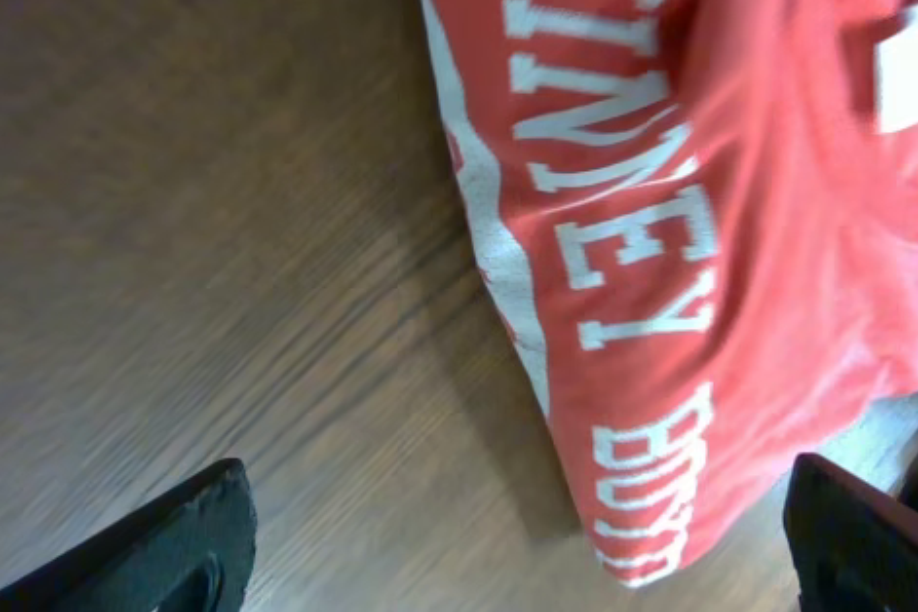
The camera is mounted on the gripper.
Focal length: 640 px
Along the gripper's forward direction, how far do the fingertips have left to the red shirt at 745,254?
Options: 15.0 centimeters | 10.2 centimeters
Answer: 10.2 centimeters
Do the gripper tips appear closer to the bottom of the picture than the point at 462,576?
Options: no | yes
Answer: no
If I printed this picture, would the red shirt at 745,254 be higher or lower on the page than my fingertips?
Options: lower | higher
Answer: higher
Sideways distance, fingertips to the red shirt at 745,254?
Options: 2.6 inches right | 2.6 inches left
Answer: 2.6 inches right
